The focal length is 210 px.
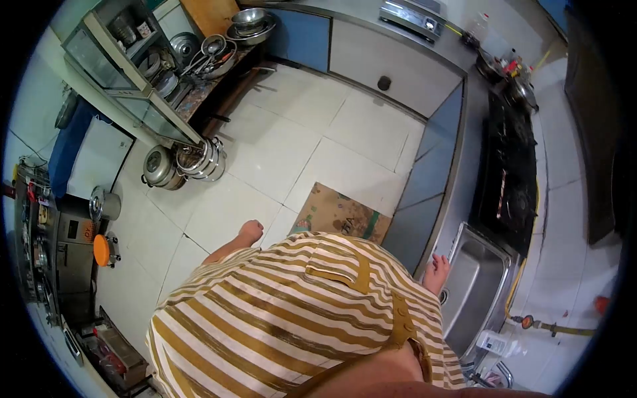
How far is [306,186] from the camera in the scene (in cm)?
142.9

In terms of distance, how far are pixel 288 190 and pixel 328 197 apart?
282 mm

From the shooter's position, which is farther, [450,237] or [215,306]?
[450,237]

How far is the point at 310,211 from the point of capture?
1.36 m

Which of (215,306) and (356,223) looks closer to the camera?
(215,306)

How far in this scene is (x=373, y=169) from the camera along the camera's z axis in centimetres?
145.2

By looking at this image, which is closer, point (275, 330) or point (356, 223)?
point (275, 330)

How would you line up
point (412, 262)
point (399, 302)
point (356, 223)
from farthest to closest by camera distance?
point (356, 223), point (412, 262), point (399, 302)

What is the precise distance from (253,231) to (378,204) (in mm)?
1026

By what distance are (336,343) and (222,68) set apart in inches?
55.11

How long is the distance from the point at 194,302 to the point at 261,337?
0.07m

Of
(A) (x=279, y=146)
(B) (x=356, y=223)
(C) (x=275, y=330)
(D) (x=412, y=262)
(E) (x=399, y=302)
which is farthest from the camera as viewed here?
(A) (x=279, y=146)

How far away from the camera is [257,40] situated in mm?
1152

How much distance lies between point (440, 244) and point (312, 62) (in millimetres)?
1631

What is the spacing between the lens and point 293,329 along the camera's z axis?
0.14 meters

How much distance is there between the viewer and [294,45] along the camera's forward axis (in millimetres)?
1406

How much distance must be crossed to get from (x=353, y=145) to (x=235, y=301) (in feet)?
4.80

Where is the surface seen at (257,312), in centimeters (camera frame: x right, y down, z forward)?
(-5.0, 10.7, 14.7)

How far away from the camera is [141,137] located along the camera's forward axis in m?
1.04

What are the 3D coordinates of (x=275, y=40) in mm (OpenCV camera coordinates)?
(-329, -1205, 1338)

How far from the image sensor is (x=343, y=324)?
150 millimetres

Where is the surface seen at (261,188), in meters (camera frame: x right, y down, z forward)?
(-0.391, 0.007, 1.439)

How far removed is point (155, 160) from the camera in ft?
3.70
